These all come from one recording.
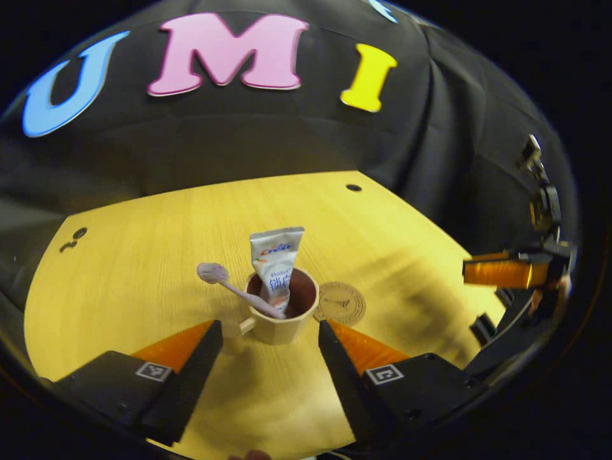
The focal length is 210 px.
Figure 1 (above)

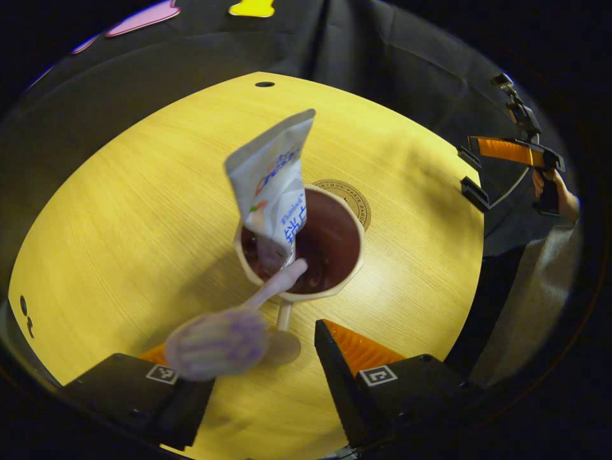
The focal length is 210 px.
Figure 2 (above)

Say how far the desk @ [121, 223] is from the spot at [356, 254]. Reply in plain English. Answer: Measured in 3D, the distance from the desk @ [121, 223] to the spot at [356, 254] is 28.0 centimeters.
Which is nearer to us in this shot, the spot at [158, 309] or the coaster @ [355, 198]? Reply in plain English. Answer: Of the spot at [158, 309] and the coaster @ [355, 198], nearest the camera position is the spot at [158, 309].
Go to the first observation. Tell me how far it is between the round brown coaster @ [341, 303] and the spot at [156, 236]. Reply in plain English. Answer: The distance of the round brown coaster @ [341, 303] from the spot at [156, 236] is about 38.4 centimeters.
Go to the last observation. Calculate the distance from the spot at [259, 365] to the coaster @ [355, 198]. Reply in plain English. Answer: The spot at [259, 365] and the coaster @ [355, 198] are 24.3 centimeters apart.
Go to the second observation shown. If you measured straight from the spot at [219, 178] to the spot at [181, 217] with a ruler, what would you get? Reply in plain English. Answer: The Euclidean distance from the spot at [219, 178] to the spot at [181, 217] measures 7.7 centimeters.
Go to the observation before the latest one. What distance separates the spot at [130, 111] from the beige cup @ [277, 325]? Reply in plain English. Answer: The spot at [130, 111] and the beige cup @ [277, 325] sit about 55.3 centimeters from each other.
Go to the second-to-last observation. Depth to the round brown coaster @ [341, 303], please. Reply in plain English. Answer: The distance from the camera to the round brown coaster @ [341, 303] is 28.6 centimeters.
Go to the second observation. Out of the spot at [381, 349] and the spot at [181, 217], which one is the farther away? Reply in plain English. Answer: Of the spot at [381, 349] and the spot at [181, 217], the one with the larger depth is the spot at [181, 217].
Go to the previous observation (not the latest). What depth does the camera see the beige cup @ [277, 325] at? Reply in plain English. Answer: From the lens, the beige cup @ [277, 325] is about 16.9 centimeters away.
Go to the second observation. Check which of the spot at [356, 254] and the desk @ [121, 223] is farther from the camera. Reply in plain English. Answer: Ranking the spot at [356, 254] and the desk @ [121, 223] by depth, the farther comes out as the desk @ [121, 223].
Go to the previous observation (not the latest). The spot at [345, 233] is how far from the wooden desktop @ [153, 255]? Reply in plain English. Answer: Between the wooden desktop @ [153, 255] and the spot at [345, 233], the distance is 39.0 centimeters.
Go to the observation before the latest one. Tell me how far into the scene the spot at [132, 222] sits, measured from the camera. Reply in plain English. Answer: The spot at [132, 222] is at a depth of 36.2 centimeters.
